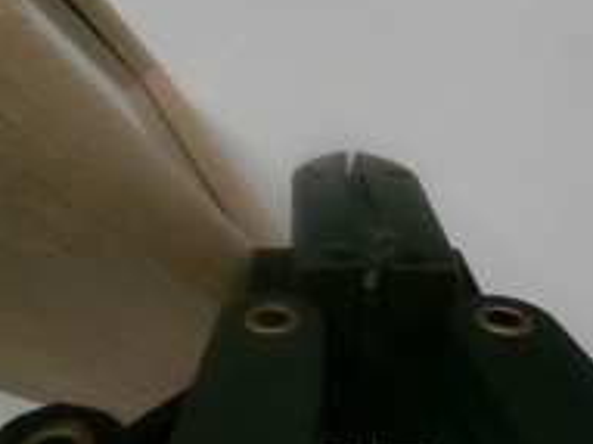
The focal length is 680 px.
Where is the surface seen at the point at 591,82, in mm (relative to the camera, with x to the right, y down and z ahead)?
(93, -44, 212)

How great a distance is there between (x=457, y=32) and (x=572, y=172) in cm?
6.8

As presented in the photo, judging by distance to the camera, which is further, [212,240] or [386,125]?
[386,125]

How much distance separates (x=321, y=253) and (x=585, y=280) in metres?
0.11

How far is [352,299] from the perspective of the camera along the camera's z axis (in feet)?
0.27

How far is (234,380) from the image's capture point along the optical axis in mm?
64

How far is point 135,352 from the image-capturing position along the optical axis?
9.0 centimetres

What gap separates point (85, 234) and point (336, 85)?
15.7cm

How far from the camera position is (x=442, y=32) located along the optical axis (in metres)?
0.23

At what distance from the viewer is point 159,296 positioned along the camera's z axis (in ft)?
0.28

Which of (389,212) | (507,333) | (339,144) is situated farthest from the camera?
(339,144)

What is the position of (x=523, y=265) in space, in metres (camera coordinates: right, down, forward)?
(0.057, 0.011, 0.173)

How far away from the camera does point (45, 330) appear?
78mm

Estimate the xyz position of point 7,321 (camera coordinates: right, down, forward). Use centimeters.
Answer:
(-3.1, 1.1, 7.3)

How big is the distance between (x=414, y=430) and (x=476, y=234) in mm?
102

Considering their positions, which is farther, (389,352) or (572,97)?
(572,97)

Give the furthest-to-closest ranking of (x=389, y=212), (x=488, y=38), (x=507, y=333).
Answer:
(x=488, y=38) > (x=389, y=212) > (x=507, y=333)

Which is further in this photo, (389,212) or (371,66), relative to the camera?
(371,66)

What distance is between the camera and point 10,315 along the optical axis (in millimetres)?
73

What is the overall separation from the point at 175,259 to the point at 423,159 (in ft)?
0.42

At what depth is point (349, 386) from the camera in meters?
0.08

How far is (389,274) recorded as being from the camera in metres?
0.08

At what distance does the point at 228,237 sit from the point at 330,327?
0.02 meters
